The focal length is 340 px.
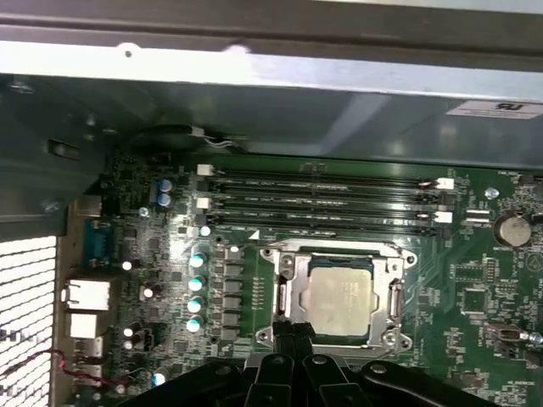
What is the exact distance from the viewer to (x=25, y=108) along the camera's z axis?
0.114m

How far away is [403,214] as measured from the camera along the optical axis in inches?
8.62

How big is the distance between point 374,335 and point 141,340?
14.9cm

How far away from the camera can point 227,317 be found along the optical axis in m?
0.213

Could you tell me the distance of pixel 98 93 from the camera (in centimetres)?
12.7

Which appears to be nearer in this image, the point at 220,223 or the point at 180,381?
the point at 180,381

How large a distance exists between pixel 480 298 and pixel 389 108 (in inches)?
6.75

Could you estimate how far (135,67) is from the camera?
2.81 inches

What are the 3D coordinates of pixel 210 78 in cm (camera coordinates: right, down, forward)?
(-1.3, -2.8, 7.2)

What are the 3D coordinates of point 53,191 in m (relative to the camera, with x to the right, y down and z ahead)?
(-0.096, -0.007, 0.147)

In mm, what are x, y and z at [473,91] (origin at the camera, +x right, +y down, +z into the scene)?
(44, -25, 72)

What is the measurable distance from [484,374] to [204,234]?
0.208 m

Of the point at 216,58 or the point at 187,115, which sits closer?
the point at 216,58

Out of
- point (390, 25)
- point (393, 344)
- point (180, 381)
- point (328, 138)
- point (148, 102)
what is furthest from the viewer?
point (393, 344)

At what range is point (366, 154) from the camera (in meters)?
0.206

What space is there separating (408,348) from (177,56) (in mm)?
224

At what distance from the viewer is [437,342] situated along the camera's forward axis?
0.221m

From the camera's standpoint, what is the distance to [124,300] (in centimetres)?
21.9

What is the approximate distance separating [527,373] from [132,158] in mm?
299

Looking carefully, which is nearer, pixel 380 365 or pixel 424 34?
pixel 424 34

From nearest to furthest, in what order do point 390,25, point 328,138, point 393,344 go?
1. point 390,25
2. point 328,138
3. point 393,344

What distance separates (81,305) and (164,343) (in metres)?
0.059

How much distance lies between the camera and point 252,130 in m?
0.173
